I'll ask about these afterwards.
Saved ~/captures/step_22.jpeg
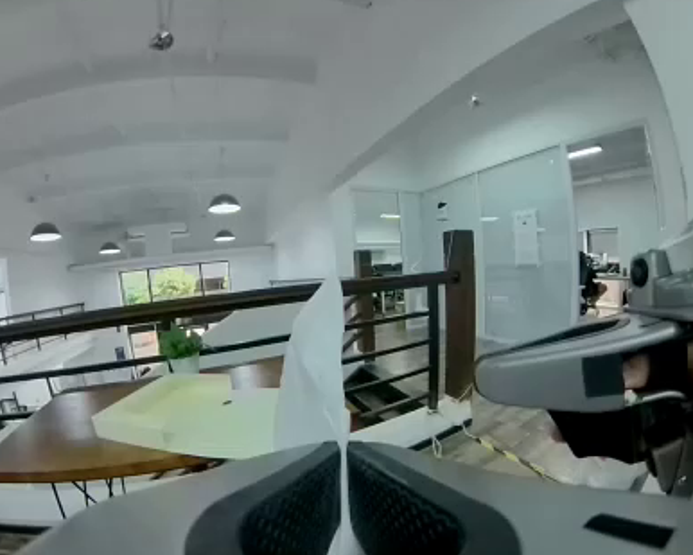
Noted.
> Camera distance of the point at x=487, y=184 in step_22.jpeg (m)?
Depth: 3.44 metres.
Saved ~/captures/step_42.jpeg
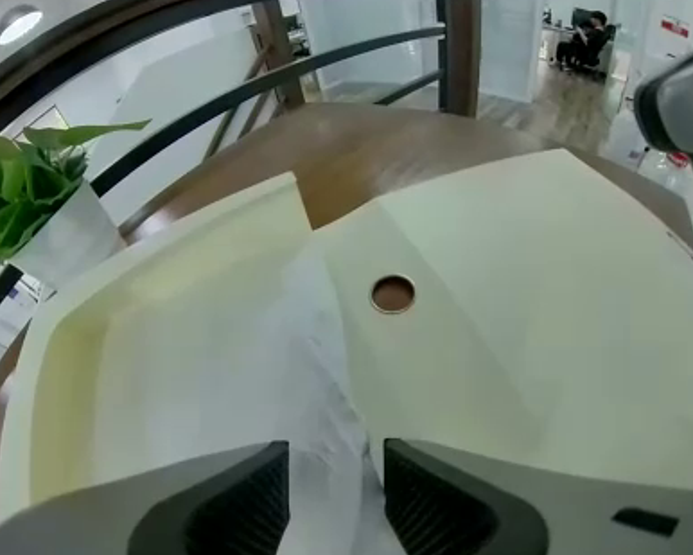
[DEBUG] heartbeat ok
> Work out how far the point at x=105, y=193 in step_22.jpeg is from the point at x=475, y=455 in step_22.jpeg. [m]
That's roughly 6.53 metres.
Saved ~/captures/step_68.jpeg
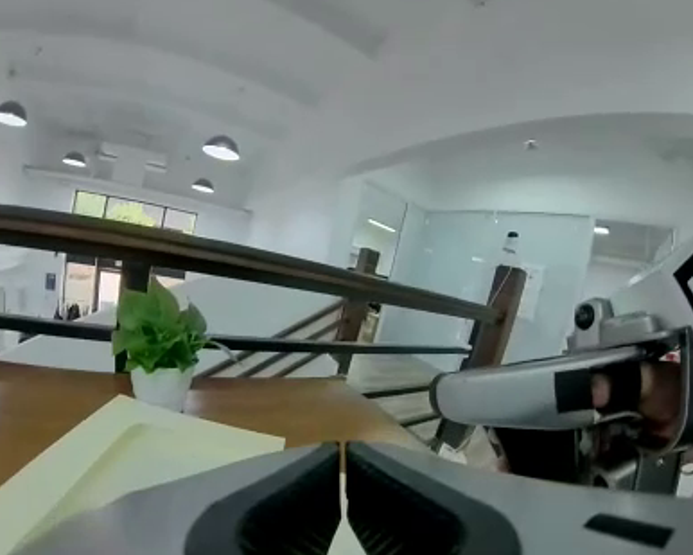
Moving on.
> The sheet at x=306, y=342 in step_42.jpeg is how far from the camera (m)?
Around 0.15 metres.
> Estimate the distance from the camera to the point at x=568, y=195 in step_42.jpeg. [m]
Maybe 0.20 metres.
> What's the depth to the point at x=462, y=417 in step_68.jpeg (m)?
Maybe 0.11 metres.
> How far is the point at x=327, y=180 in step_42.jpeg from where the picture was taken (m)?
Close to 0.26 metres.
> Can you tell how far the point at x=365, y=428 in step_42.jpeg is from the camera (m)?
Looks like 0.12 metres.
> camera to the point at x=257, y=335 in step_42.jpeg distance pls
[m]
The point at x=257, y=335 in step_42.jpeg sits about 0.16 metres away.
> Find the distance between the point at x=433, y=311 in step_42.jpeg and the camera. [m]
Somewhere near 0.15 metres.
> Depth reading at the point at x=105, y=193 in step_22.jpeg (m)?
Close to 4.07 metres.
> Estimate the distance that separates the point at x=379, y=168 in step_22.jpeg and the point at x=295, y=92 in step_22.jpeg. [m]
The distance is about 1.65 metres.
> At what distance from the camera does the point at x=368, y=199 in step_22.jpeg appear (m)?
It's roughly 4.42 metres from the lens.
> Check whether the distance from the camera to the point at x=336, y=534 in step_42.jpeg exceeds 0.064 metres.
Yes
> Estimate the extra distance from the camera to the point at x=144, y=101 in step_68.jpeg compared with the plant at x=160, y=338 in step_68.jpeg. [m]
By about 3.10 metres.
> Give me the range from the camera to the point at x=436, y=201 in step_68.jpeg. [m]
4.24 metres from the camera.
